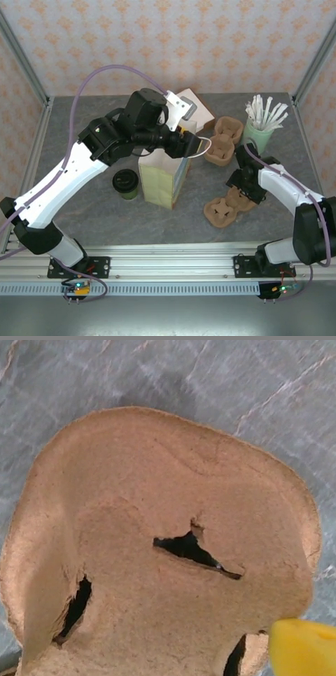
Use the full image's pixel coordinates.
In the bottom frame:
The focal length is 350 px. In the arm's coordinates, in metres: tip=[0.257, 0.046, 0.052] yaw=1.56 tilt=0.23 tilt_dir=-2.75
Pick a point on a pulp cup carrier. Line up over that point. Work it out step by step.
Pulp cup carrier: pixel (136, 493)
Where the gripper would land: (132, 631)
Gap right in the picture: about 0.001 m
Gap up in the picture: about 0.038 m
Picture right, in the arm's axes = (cos(yaw), sin(yaw)) = (cos(1.56), sin(1.56)) = (0.011, 1.000)
Picture up, in the arm's axes = (-sin(yaw), cos(yaw)) = (-1.000, 0.011)
Move = gap right * picture right + gap up * picture up = 0.001 * (0.011, 1.000) + 0.038 * (-1.000, 0.011) = (-0.038, 0.001) m
Goal = tip + move = (0.257, 0.046) + (-0.038, 0.001) = (0.219, 0.047) m
Distance to move = sqrt((-0.038)^2 + 0.001^2) = 0.038 m
Lined up before the move (within 0.02 m)? 0.038 >= 0.02, so no
